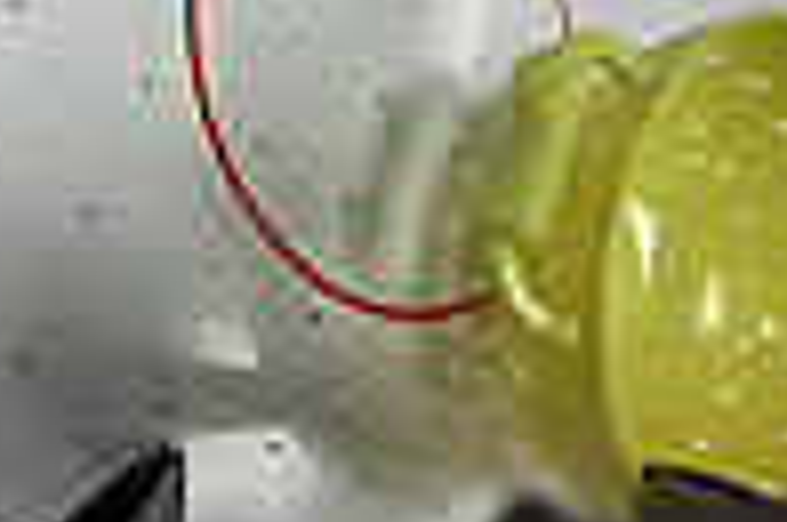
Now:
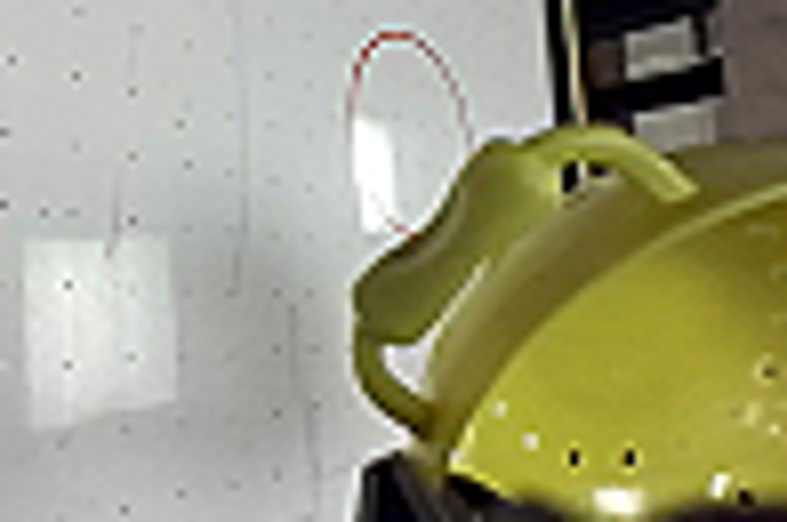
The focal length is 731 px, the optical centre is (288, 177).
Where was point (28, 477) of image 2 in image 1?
out of view
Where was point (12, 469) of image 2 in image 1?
out of view
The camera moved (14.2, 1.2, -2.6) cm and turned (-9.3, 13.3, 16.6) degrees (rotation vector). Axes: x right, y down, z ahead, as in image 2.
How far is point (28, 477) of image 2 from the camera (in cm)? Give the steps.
In image 1: out of view, so can't triangulate
Depth by eye ≈ 24.2 cm
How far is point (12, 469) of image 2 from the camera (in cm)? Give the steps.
In image 1: out of view, so can't triangulate
Depth by eye ≈ 23.8 cm
